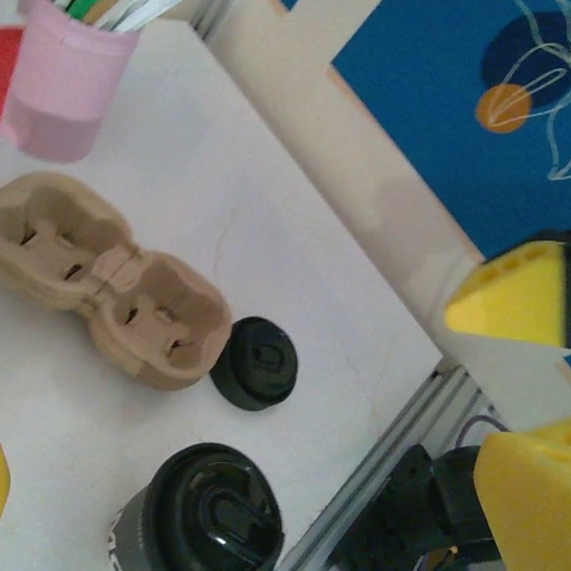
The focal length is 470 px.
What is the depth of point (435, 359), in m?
0.68
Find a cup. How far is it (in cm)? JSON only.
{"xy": [71, 62], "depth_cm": 40.2}
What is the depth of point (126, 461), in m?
0.37
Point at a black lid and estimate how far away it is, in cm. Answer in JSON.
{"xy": [254, 370], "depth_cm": 43.3}
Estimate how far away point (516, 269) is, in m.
0.23
